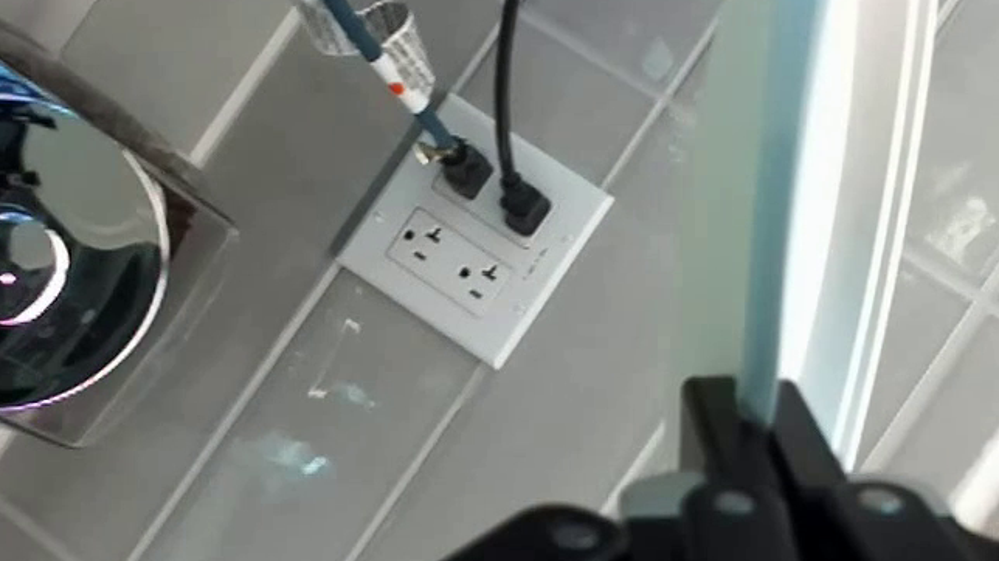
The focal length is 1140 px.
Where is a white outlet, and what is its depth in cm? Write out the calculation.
Location: (433, 247)
Endpoints: (417, 314), (530, 146)
Apparent size = √((530 − 417)² + (314 − 146)²) = 202 px
Actual size ≈ 11.6 cm
Distance from the camera = focal length × actual size / apparent size = 1140 × 11.6 / 202 = 65.5 cm
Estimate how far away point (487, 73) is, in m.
0.657
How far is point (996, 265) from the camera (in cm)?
62.3
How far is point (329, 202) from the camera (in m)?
0.656
